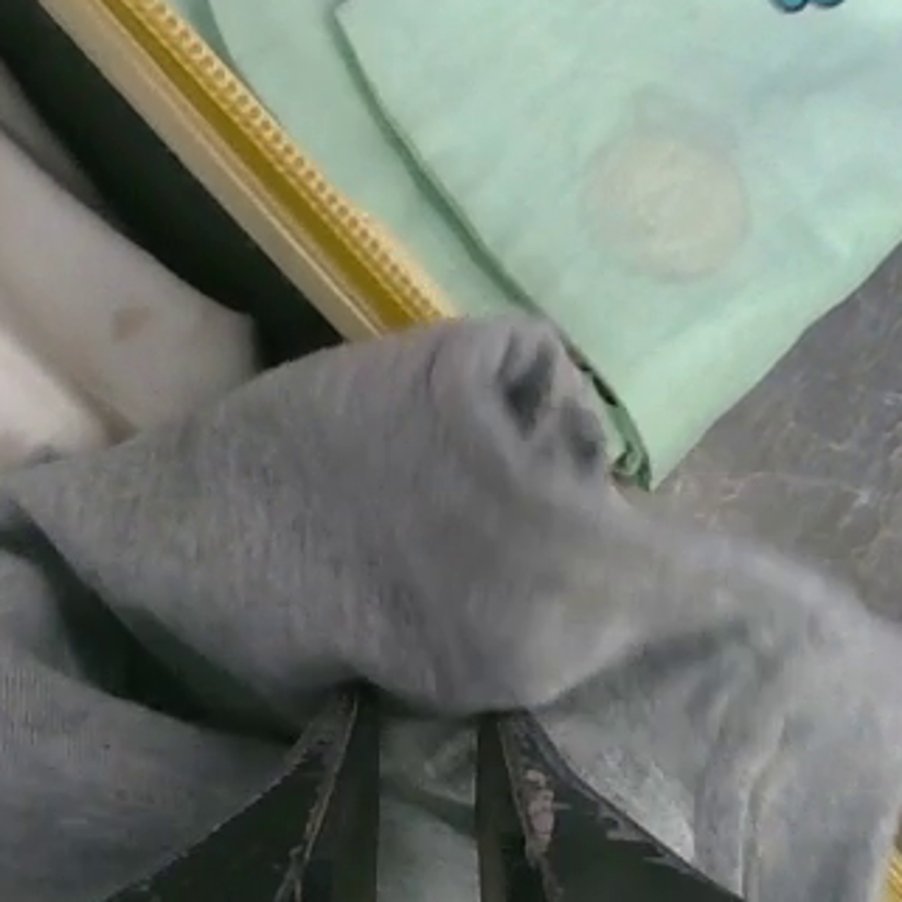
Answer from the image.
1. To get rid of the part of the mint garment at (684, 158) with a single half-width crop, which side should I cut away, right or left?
Right.
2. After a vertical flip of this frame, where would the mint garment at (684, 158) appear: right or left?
Right.
